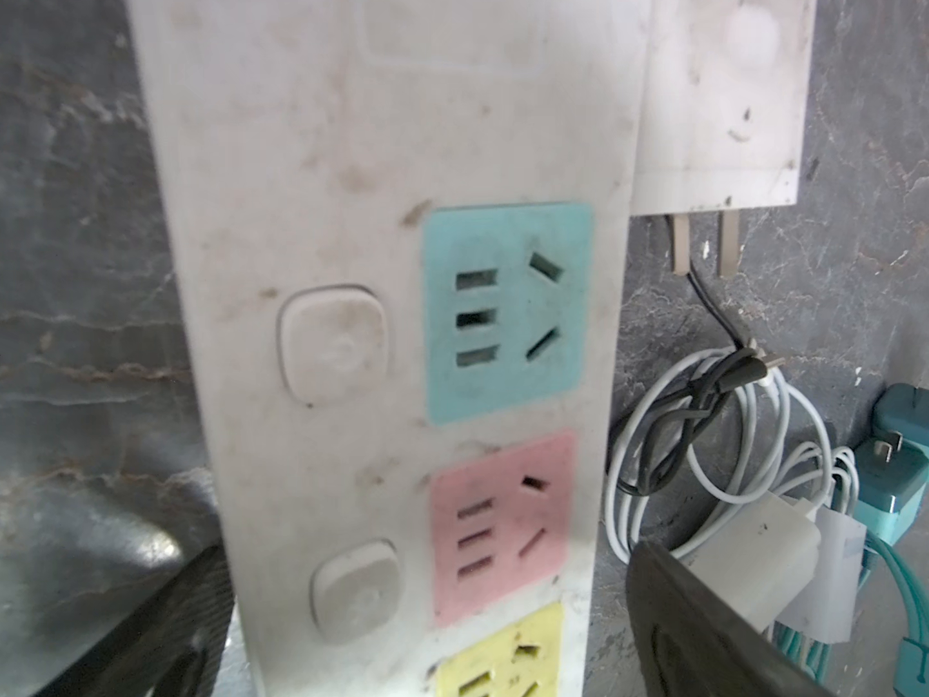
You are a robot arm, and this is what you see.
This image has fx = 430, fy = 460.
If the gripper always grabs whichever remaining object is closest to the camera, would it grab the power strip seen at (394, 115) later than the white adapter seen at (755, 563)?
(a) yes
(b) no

b

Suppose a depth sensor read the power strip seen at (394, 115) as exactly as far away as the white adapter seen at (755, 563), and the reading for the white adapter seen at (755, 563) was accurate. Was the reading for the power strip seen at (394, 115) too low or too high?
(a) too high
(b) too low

a

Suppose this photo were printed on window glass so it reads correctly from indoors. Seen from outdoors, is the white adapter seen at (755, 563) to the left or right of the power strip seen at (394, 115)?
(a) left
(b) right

a

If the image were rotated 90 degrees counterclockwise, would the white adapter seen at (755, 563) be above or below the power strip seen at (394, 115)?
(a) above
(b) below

a

